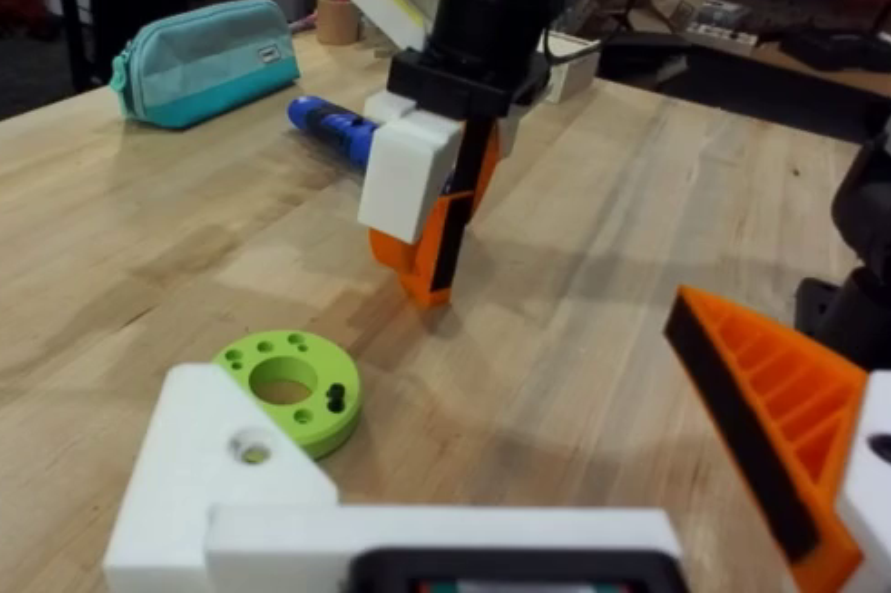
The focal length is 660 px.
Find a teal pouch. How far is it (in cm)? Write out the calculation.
Location: (204, 57)
Opposite edges: (182, 14), (222, 113)
Size in the image = √((222 − 182)² + (113 − 14)²) = 107 px
Physical size ≈ 9.9 cm
Distance from the camera = focal length × physical size ÷ size in the image = 660 × 9.9 ÷ 107 = 61.1 cm
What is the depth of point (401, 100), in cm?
34.5
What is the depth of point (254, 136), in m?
0.643
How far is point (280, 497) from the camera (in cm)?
8.2
